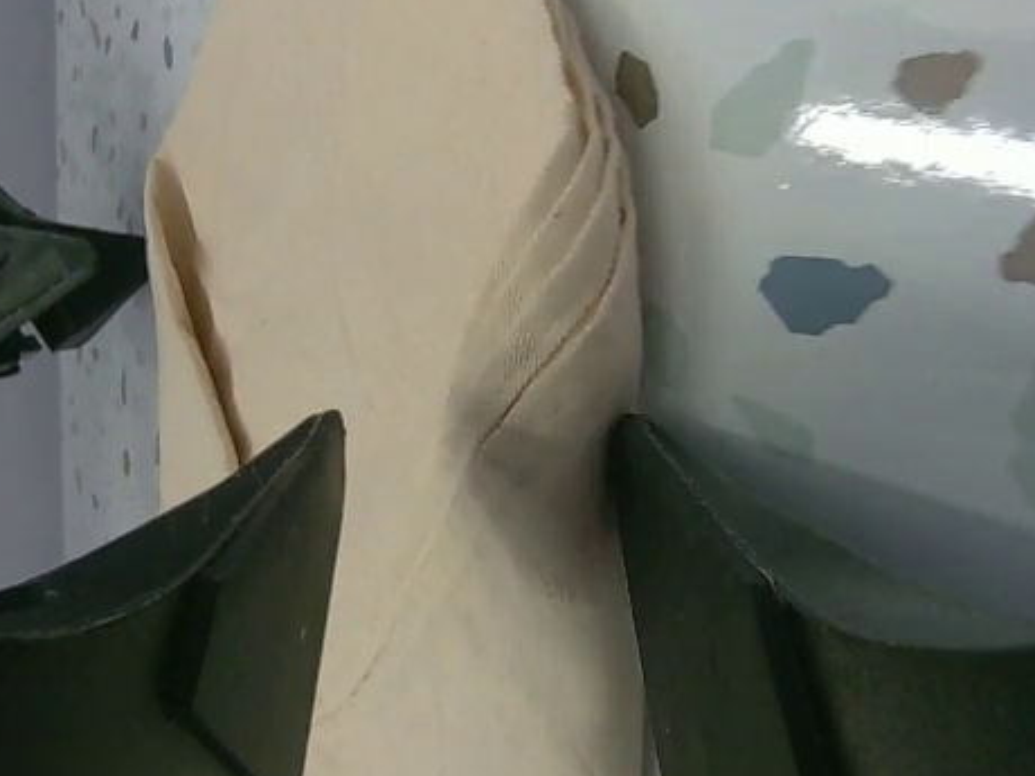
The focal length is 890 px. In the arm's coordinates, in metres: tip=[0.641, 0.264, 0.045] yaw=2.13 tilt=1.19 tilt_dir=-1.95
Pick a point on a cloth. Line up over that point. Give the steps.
Cloth: pixel (390, 203)
Where the gripper would land: (505, 432)
Gap right in the picture ≈ -0.060 m
Gap up in the picture ≈ 0.045 m
Picture right, in the arm's axes = (cos(yaw), sin(yaw)) = (cos(2.13), sin(2.13)) = (-0.531, 0.848)
Picture up, in the arm's axes = (-sin(yaw), cos(yaw)) = (-0.848, -0.531)
Move = gap right × picture right + gap up × picture up = -0.060 × (-0.531, 0.848) + 0.045 × (-0.848, -0.531) = (-0.006, -0.075) m
Target = tip + move = (0.641, 0.264) + (-0.006, -0.075) = (0.635, 0.189) m
Length of the move = √((-0.006)² + (-0.075)²) = 0.075 m
Already lined up (within 0.02 m)? 0.075 ≥ 0.02, so no
